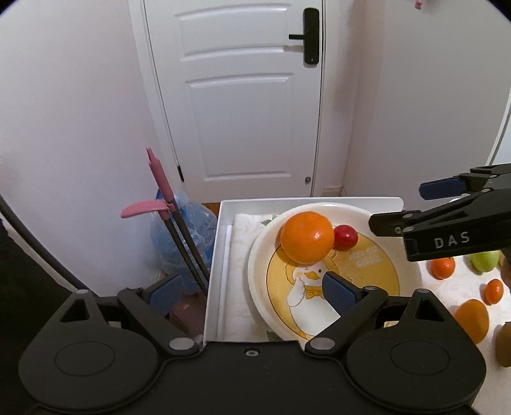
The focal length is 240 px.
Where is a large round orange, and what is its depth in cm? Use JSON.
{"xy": [307, 232], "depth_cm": 25.0}
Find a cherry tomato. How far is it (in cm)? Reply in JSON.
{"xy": [442, 267], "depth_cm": 23.3}
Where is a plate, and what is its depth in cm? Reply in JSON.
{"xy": [284, 289], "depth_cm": 25.5}
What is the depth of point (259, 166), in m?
1.29
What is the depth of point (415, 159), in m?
0.62
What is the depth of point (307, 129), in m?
1.12
